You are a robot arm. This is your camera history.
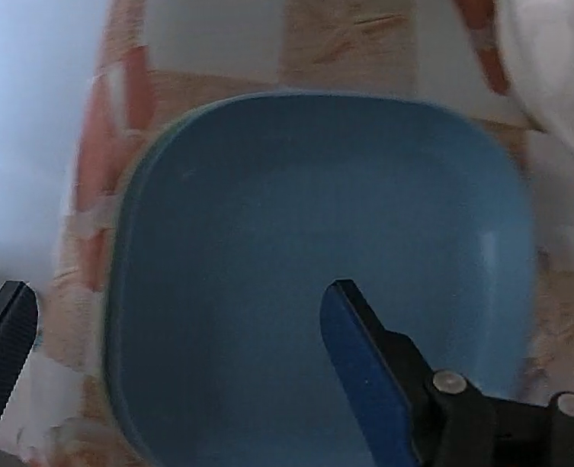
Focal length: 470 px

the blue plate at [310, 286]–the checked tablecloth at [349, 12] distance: 124 millimeters
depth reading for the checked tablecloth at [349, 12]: 201 millimeters
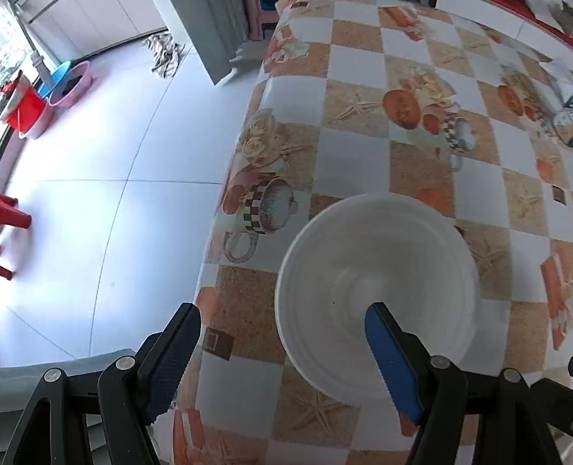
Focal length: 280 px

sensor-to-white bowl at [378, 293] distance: 193 millimeters
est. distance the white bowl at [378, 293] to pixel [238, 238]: 116 millimeters
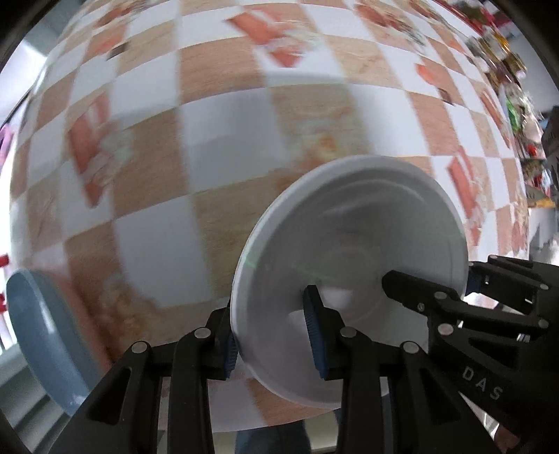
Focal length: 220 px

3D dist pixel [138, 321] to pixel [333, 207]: 147 millimeters
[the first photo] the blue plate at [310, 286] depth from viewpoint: 182 millimeters
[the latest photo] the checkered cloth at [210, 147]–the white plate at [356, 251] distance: 111 millimeters
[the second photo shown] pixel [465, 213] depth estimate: 207 millimeters
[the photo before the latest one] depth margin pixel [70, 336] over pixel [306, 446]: 637 millimeters
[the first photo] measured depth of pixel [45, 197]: 735 millimeters
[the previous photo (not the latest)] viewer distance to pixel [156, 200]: 909 millimeters
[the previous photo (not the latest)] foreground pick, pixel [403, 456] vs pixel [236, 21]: Pixel [403, 456]
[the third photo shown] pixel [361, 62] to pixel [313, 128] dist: 97 millimeters
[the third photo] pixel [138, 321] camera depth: 121 millimeters
